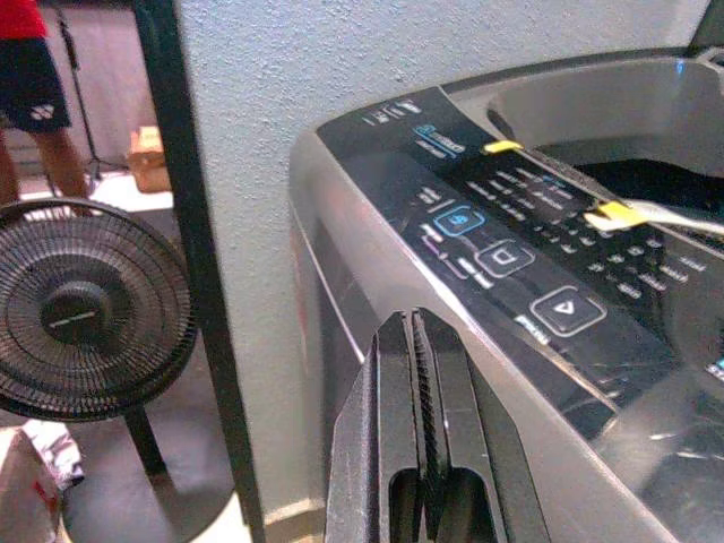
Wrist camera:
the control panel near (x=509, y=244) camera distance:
16.4 centimeters
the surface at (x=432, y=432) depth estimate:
7.4 centimeters
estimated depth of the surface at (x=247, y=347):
53.4 centimeters
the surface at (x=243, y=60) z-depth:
38.3 centimeters
